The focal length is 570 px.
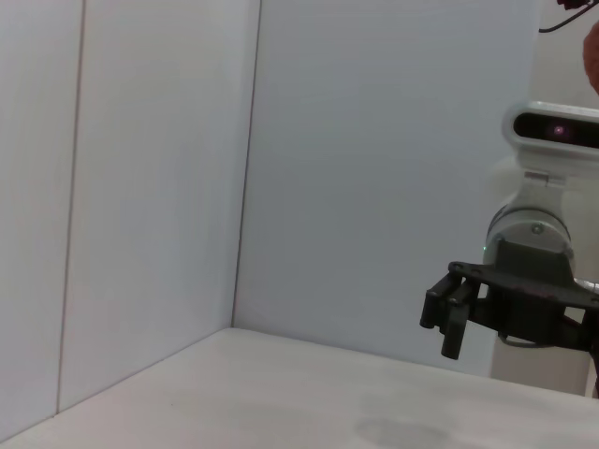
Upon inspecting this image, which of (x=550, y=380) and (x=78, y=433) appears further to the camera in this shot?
(x=550, y=380)

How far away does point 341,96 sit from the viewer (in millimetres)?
818

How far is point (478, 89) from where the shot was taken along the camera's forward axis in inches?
29.84

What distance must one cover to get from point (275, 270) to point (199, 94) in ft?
0.96

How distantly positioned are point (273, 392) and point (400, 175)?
13.51 inches

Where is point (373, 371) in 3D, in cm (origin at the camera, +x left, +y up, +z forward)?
(-11.0, -19.8, 77.8)

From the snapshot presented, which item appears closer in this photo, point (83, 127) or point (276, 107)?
point (83, 127)

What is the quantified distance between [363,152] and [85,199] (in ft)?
1.34

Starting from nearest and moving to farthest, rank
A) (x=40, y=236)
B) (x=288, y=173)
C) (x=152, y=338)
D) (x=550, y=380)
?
1. (x=40, y=236)
2. (x=152, y=338)
3. (x=288, y=173)
4. (x=550, y=380)

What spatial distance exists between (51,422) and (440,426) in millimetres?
401

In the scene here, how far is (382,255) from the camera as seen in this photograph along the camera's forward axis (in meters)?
0.82

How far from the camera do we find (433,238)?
31.41 inches

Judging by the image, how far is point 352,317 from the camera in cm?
85.0

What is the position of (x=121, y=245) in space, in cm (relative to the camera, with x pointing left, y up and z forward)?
(18.1, -2.0, 60.3)

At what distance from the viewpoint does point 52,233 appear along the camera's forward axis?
19.97 inches

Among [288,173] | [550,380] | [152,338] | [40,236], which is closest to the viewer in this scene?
[40,236]

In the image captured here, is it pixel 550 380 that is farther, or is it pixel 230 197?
pixel 550 380

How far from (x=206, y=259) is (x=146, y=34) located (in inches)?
12.06

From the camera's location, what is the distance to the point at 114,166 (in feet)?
1.93

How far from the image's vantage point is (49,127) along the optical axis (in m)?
0.51

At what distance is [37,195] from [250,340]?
445mm

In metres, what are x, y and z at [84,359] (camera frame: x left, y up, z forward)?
(0.207, -0.132, 0.571)

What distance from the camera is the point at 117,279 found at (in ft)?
1.98
